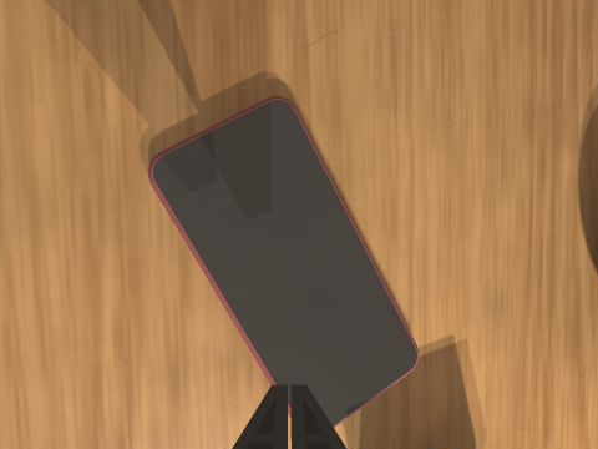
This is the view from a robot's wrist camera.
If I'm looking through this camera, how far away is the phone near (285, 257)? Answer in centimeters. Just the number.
18
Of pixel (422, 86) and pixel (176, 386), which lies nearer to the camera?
pixel (176, 386)
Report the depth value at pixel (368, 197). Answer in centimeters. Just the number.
20
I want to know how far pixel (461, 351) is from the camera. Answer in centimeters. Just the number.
21
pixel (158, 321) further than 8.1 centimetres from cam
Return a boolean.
true
